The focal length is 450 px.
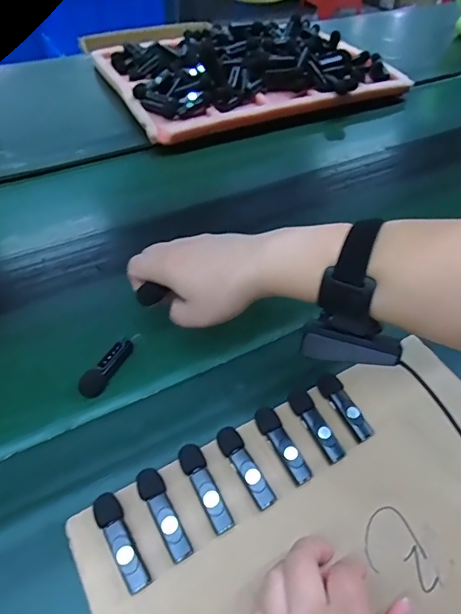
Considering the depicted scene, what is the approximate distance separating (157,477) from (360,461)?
16.2cm

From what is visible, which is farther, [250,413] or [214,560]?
[250,413]

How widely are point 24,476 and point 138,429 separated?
0.300 ft

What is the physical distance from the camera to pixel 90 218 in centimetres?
56.7

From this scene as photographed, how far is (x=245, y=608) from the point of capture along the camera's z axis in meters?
0.29

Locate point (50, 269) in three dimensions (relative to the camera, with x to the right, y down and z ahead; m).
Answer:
(-0.201, -0.042, 0.502)

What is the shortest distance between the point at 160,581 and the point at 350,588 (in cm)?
12.5

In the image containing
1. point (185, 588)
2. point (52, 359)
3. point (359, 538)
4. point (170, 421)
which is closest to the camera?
point (185, 588)

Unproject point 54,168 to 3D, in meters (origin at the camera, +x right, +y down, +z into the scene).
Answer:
(-0.252, -0.199, 0.646)

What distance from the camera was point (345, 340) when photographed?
32.2 cm

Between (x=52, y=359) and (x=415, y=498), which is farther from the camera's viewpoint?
(x=52, y=359)

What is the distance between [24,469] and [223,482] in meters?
0.16

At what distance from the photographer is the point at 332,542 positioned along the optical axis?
32.4cm

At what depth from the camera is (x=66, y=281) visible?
1.620ft

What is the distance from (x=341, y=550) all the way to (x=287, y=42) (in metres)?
0.81

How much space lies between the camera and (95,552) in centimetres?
30.8

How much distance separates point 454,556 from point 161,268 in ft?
0.99

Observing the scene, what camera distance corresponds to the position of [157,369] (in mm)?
418

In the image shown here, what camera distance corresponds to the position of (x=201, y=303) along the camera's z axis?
0.35 m

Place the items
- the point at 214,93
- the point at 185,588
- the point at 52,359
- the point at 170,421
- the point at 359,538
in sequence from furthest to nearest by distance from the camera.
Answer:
the point at 214,93
the point at 52,359
the point at 170,421
the point at 359,538
the point at 185,588

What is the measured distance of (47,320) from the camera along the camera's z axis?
1.513 ft

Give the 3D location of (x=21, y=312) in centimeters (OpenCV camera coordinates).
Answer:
(-21.8, 0.6, 46.9)

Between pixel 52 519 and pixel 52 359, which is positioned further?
pixel 52 359
